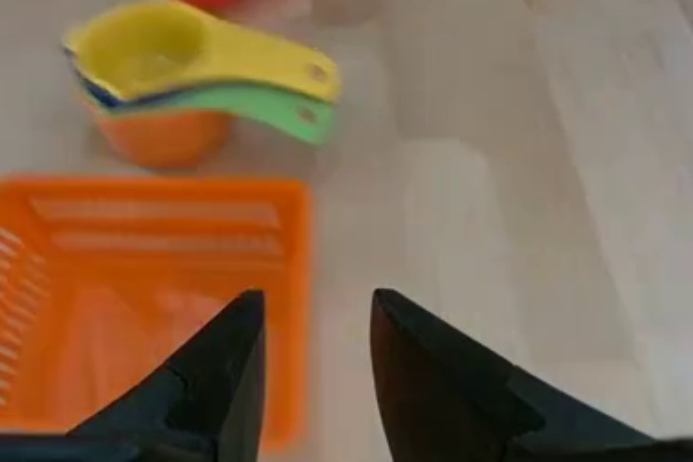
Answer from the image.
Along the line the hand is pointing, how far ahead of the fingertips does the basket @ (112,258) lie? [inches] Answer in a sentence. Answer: The remaining forward travel before the fingers are even with the basket @ (112,258) is 7.3 in.
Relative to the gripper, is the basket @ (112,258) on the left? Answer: Yep.
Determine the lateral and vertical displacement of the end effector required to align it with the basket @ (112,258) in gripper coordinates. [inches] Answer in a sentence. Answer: In the gripper's own frame, pointing the fingers straight at the basket @ (112,258) calls for a shift of 3.5 in to the left and 2.9 in down.
